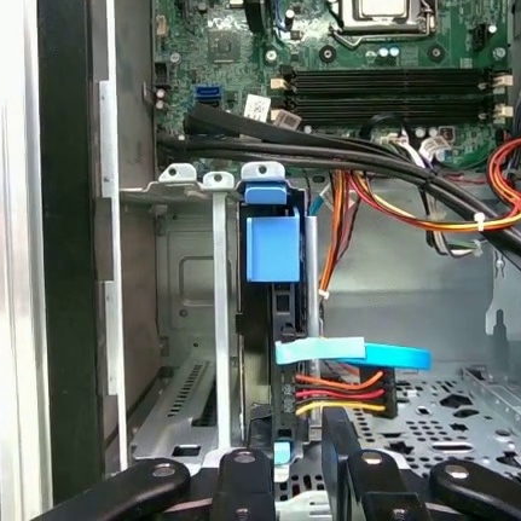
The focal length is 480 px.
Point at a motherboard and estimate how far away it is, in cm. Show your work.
Pixel: (334, 34)
Opposite edges: (155, 54), (508, 54)
Size in the image = 508 - 155 = 353 px
Physical size: about 24.3 cm
Depth = focal length * physical size / size in the image = 480 * 24.3 / 353 = 33.0 cm
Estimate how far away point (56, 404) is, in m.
0.18
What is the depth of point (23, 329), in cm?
35.4
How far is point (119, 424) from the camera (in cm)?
18.6
